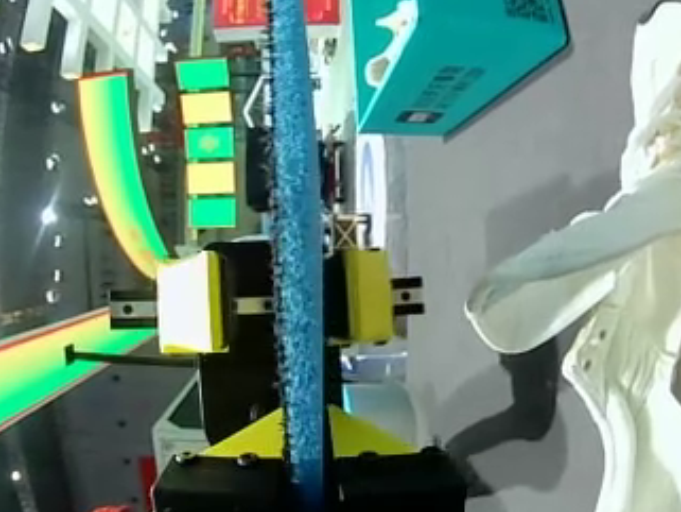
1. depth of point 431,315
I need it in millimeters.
779 millimeters.
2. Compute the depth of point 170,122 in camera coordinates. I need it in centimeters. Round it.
715 centimeters.
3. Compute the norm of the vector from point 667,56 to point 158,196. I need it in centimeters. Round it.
783 centimeters.
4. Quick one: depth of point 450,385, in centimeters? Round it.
67 centimeters.
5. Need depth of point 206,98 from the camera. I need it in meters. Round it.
7.06 meters.
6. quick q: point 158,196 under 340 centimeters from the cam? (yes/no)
No.
